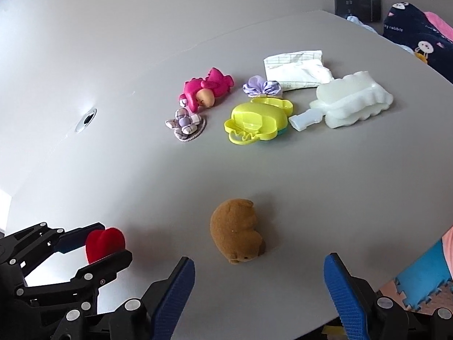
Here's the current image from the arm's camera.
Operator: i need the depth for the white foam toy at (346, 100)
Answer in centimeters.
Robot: I'd say 18.2 cm.
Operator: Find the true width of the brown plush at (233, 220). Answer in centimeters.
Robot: roughly 3.3 cm
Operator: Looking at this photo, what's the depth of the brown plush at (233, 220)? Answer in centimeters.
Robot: Close to 15.4 cm.
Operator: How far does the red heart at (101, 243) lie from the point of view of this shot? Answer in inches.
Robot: That's 6.0 in.
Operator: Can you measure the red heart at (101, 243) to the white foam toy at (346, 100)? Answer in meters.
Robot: My estimate is 0.252 m.
